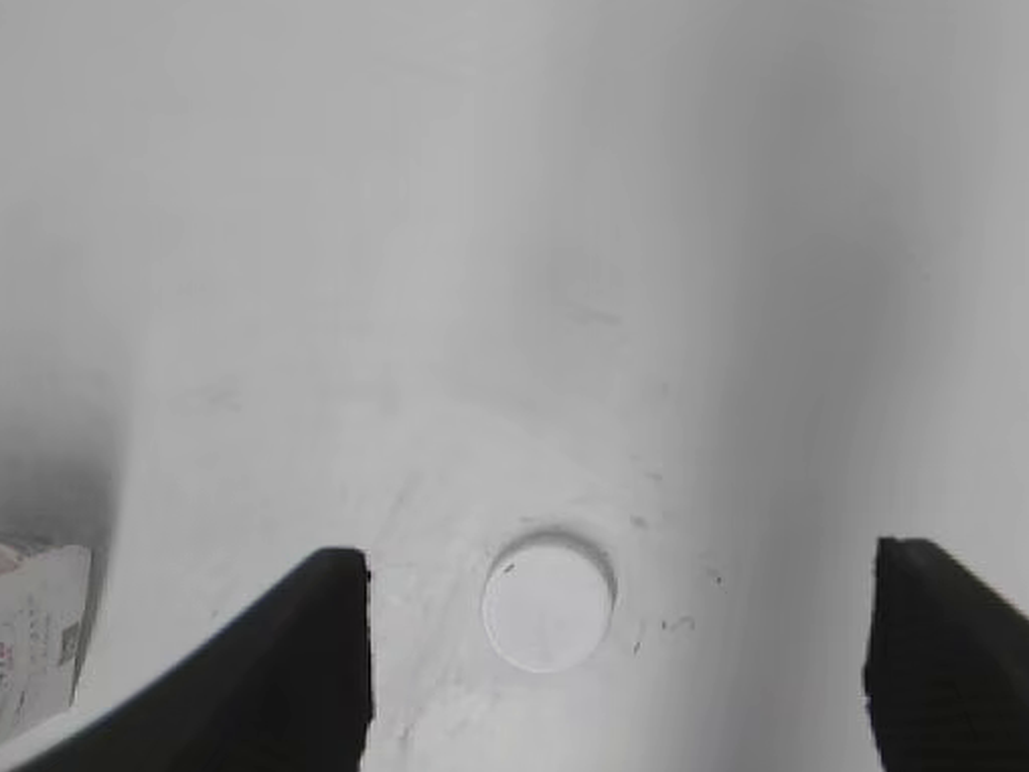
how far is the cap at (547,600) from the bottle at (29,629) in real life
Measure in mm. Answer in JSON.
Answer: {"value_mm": 139}
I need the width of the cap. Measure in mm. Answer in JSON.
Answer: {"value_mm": 40}
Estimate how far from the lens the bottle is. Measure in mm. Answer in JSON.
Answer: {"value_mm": 266}
